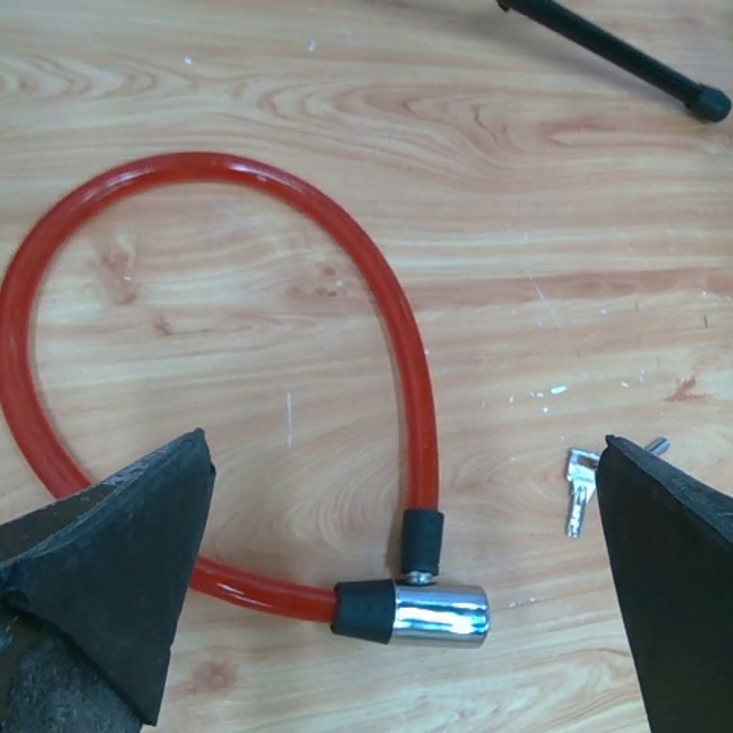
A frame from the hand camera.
| forward reach from the jaw tips to the chrome barrel located at <434, 616> | 6 mm |
| lateral correction for the chrome barrel located at <434, 616> | right: 10 mm |
